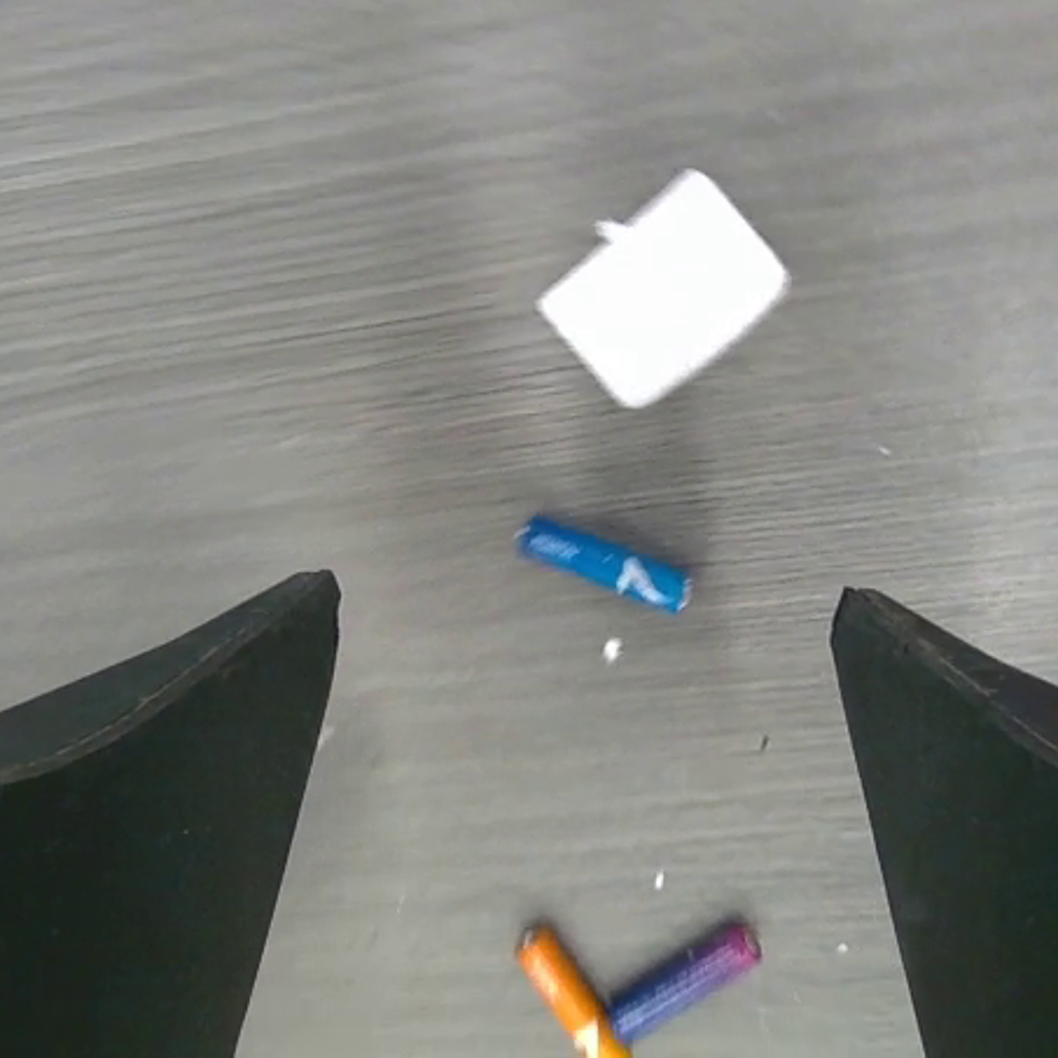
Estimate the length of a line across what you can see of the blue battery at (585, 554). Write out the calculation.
Physical size ≈ 4.3 cm
Endpoints: (522, 529), (687, 595)
Size in the image = sqrt((687 - 522)^2 + (595 - 529)^2) = 178 px
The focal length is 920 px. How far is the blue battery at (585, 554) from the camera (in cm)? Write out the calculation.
Distance from the camera = focal length * physical size / size in the image = 920 * 4.3 / 178 = 22.2 cm
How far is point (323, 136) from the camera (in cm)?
22.2
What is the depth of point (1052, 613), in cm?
21.6
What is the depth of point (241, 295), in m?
0.23
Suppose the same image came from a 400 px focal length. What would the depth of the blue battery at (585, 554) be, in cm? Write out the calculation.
Distance from the camera = focal length * physical size / size in the image = 400 * 4.3 / 178 = 9.7 cm
